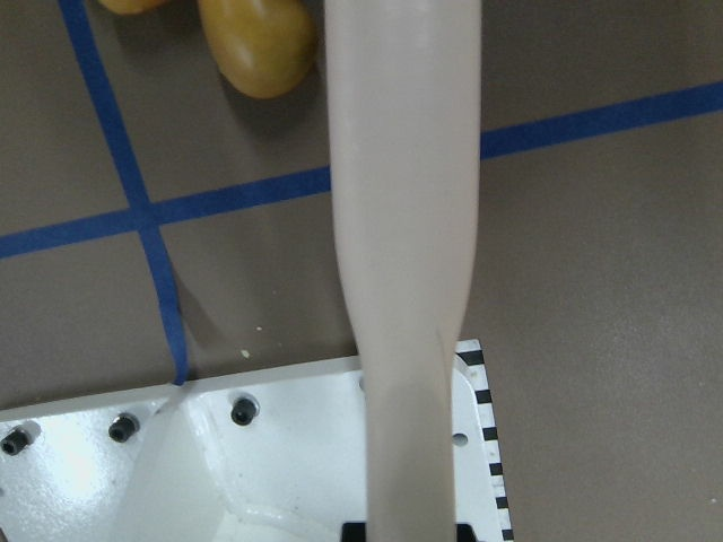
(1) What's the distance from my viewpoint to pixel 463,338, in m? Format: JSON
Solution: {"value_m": 0.224}
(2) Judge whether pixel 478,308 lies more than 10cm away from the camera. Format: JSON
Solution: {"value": true}
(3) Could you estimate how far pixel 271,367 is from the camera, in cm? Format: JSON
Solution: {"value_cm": 24.0}
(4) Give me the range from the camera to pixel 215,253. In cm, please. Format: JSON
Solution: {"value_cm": 22.5}
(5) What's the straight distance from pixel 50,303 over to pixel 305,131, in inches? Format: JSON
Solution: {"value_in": 5.8}
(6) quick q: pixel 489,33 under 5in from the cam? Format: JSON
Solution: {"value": false}
